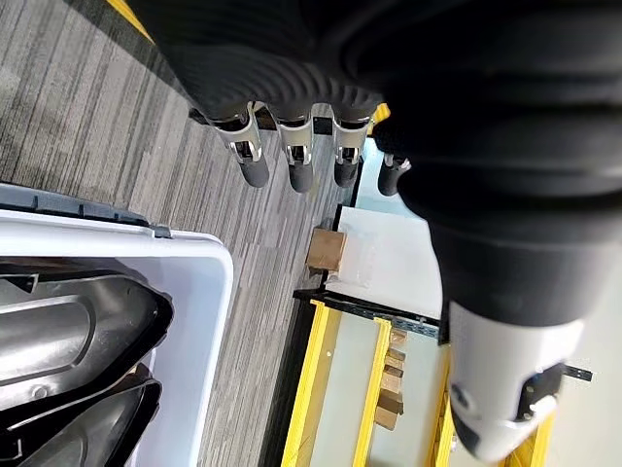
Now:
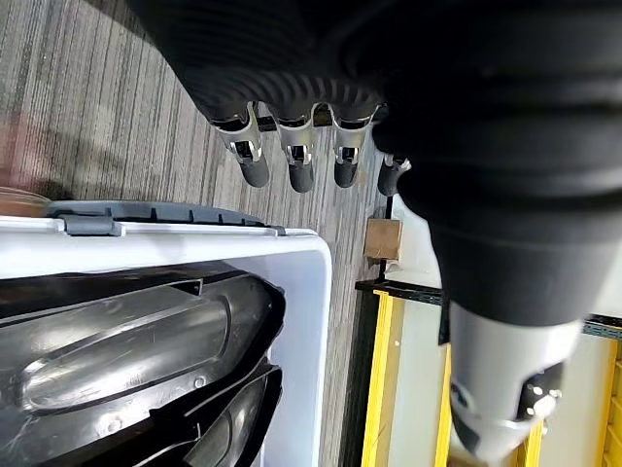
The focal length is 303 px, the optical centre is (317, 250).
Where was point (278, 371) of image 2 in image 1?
[155, 385]
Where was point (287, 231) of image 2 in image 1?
[173, 233]
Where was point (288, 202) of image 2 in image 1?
[226, 201]
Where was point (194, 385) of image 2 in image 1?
[34, 395]
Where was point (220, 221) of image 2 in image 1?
[79, 213]
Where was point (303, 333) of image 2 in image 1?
[193, 343]
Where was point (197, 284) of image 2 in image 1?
[31, 280]
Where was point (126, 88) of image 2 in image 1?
[40, 52]
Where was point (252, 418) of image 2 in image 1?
[117, 435]
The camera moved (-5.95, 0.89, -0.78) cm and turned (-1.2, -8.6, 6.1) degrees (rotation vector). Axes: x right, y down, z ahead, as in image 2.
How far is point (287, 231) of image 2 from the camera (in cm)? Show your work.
In image 1: (173, 233)
Lens distortion: small
With the camera's turn undone = (173, 233) rotated by (1.2, 8.6, -6.1) degrees = (224, 240)
Disparity in x = 224 − 287 = -63 px
Pixels from centre = 224 − 317 = -93 px
Depth = (focal length × move right − pixels from centre × move ahead) ÷ disparity = (303 × (-5.95) − (-93) × (-0.78)) ÷ (-63) = (-1802.85 − 72.54) ÷ (-63) = -1875.39 ÷ (-63) = 29.8 cm
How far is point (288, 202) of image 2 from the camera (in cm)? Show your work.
In image 1: (226, 201)
Lens distortion: small
With the camera's turn undone = (226, 201) rotated by (1.2, 8.6, -6.1) degrees = (269, 204)
Disparity in x = 269 − 288 = -19 px
Pixels from centre = 269 − 317 = -48 px
Depth = (focal length × move right − pixels from centre × move ahead) ÷ disparity = (303 × (-5.95) − (-48) × (-0.78)) ÷ (-19) = (-1802.85 − 37.44) ÷ (-19) = -1840.29 ÷ (-19) = 96.9 cm
